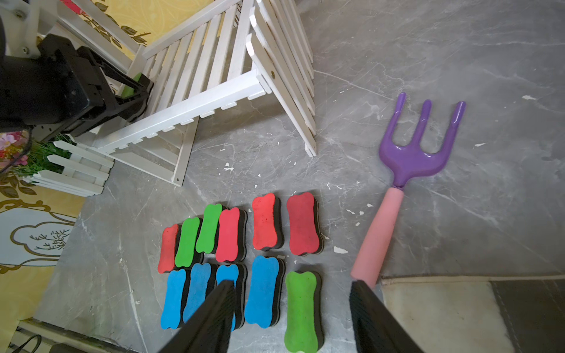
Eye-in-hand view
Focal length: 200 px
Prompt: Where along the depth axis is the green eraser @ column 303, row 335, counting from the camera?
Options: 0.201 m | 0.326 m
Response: 0.201 m

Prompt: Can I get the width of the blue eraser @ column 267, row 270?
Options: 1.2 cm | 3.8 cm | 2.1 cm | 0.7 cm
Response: 3.8 cm

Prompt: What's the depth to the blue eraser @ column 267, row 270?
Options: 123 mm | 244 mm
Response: 244 mm

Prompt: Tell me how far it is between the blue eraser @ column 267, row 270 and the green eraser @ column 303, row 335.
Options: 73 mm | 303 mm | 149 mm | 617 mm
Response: 73 mm

